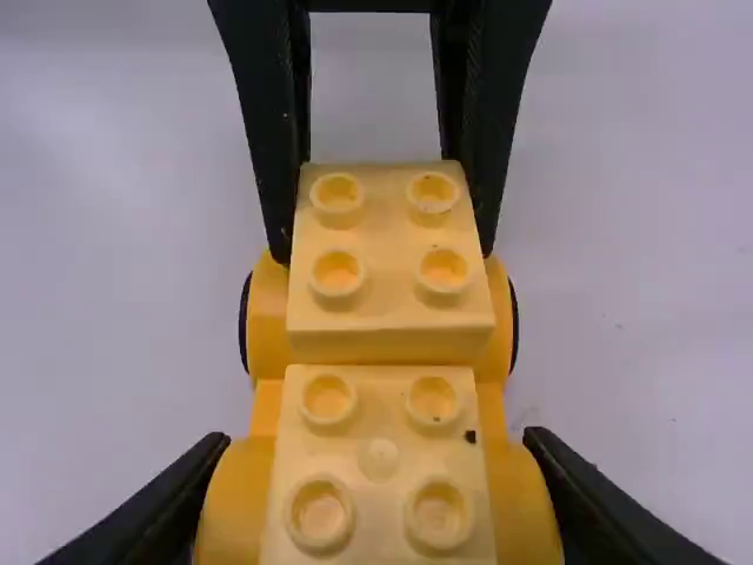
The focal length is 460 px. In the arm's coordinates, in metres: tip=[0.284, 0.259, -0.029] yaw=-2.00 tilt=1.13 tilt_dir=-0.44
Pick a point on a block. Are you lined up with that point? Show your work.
Block: pixel (388, 288)
Going straight down, the gripper lands at: (381, 457)
Offset right in the picture ~ 0.001 m
Offset up in the picture ~ 0.017 m
Picture right, in the arm's axes = (cos(yaw), sin(yaw)) = (cos(-2.00), sin(-2.00)) = (-0.416, -0.909)
Picture up, in the arm's axes = (-sin(yaw), cos(yaw)) = (0.909, -0.416)
Move = offset right * picture right + offset up * picture up = 0.001 * (-0.416, -0.909) + 0.017 * (0.909, -0.416) = (0.015, -0.008) m
New position = tip + move = (0.284, 0.259) + (0.015, -0.008) = (0.299, 0.251) m
Distance to move = sqrt(0.015**2 + (-0.008)**2) = 0.017 m
Lined up (within 0.02 m)? 0.017 < 0.02, so yes
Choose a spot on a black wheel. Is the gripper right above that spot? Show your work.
Black wheel: pixel (247, 285)
Going straight down, the gripper lands at: (381, 457)
Offset right in the picture ~ -0.031 m
Offset up in the picture ~ 0.033 m
Picture right, in the arm's axes = (cos(yaw), sin(yaw)) = (cos(-2.00), sin(-2.00)) = (-0.416, -0.909)
Picture up, in the arm's axes = (-sin(yaw), cos(yaw)) = (0.909, -0.416)
Move = offset right * picture right + offset up * picture up = -0.031 * (-0.416, -0.909) + 0.033 * (0.909, -0.416) = (0.043, 0.014) m
New position = tip + move = (0.284, 0.259) + (0.043, 0.014) = (0.327, 0.273) m
Distance to move = sqrt(0.043**2 + 0.014**2) = 0.045 m
Lined up (within 0.02 m)? 0.045 >= 0.02, so no
